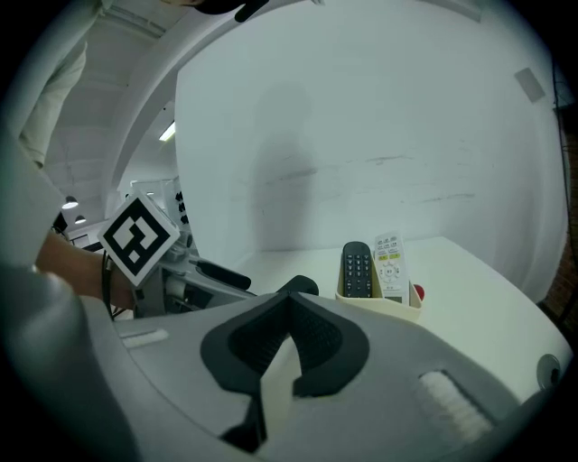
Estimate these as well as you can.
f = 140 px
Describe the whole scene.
A wide-angle view from a gripper shows a white table with a cream-coloured holder containing a dark remote and a light remote, with something red partly visible behind it. A white panel with scuff marks stands behind the table. On the left are another gripper-like device with a black-and-white square marker, part of a person's arm, and a bright room with ceiling lights.
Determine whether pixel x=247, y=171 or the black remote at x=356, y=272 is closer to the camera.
The black remote at x=356, y=272
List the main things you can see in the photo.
Two remotes, a cream holder, a white table, gripper parts, a black-and-white marker, a person's arm
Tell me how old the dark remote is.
The photo doesn't show how old the dark remote is, so I can't tell.
